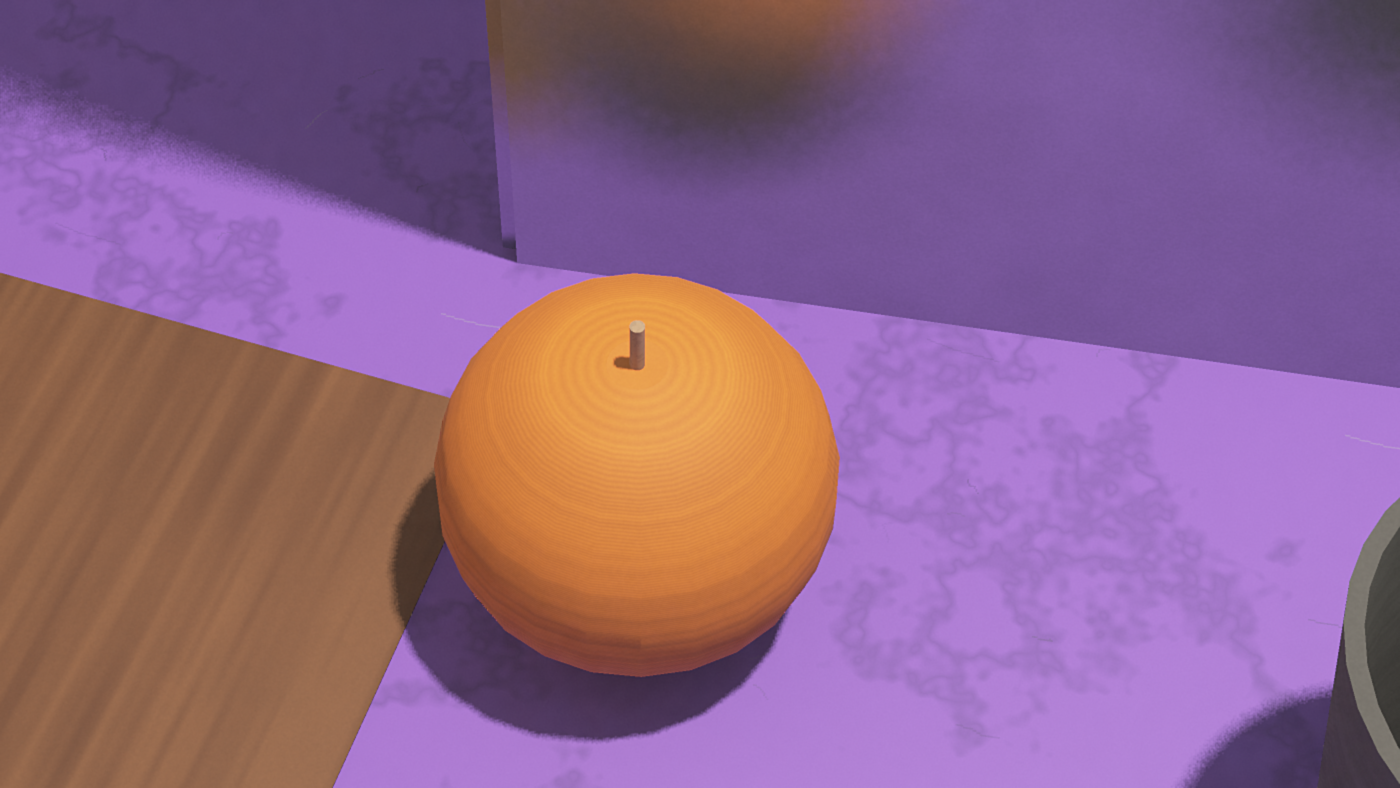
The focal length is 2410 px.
<question>How far back from the lens is pixel (643, 334), in cm? Just the number.</question>
<answer>38.4</answer>
<question>Find the distance between pixel (705, 582) and the camera. [cm] Just the number.</question>
<answer>38.9</answer>
<question>At what distance from the camera does pixel (568, 41) appear, in cm? Just the number.</question>
<answer>43.2</answer>
<question>Distance of pixel (206, 647) from the lens, in cm? Just the number.</question>
<answer>43.2</answer>
<question>Camera-to-pixel (57, 409) range, in cm? Just the number.</question>
<answer>46.2</answer>
<question>How far is pixel (206, 647) located from pixel (926, 207), in cm? Just the number.</question>
<answer>15.5</answer>
<question>I want to know how far pixel (1041, 37) is from pixel (57, 409). [cm] Just the number.</question>
<answer>19.9</answer>
